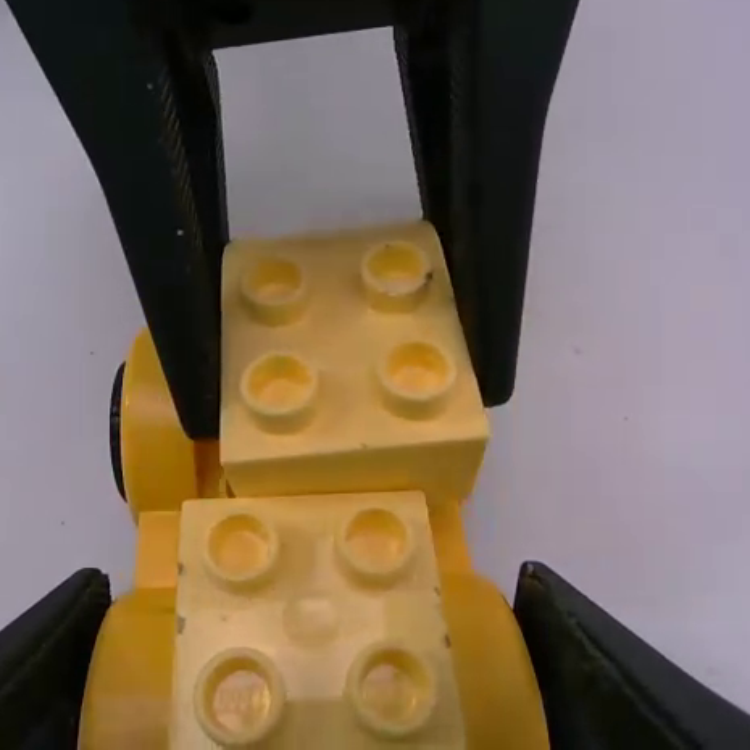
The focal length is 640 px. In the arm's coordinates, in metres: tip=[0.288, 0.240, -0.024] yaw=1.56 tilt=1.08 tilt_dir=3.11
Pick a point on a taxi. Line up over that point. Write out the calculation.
Taxi: at (489, 678)
Spot straight below the gripper: (309, 602)
Offset right in the image ≈ 0.021 m
Offset up in the image ≈ -0.014 m
Image right, in the arm's axes = (cos(yaw), sin(yaw)) = (cos(1.56), sin(1.56)) = (0.011, 1.000)
Image up, in the arm's axes = (-sin(yaw), cos(yaw)) = (-1.000, 0.011)
Move = offset right * image right + offset up * image up = 0.021 * (0.011, 1.000) + (-0.014) * (-1.000, 0.011) = (0.014, 0.021) m
Target = tip + move = (0.288, 0.240) + (0.014, 0.021) = (0.302, 0.261) m
Distance to move = sqrt(0.014^2 + 0.021^2) = 0.025 m
Lined up to begin with (within 0.02 m)? 0.025 >= 0.02, so no
